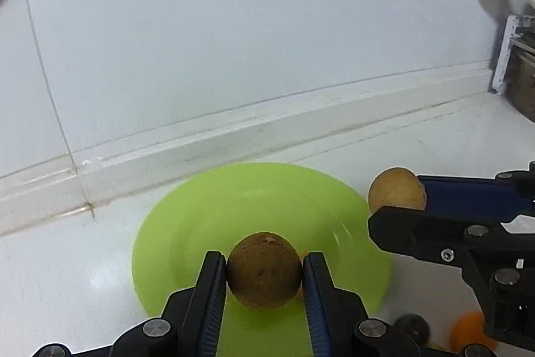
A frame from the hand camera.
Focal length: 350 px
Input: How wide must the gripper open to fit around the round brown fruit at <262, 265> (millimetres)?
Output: 24 mm
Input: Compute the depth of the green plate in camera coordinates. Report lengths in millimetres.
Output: 336 mm
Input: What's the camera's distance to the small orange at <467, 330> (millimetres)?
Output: 197 mm
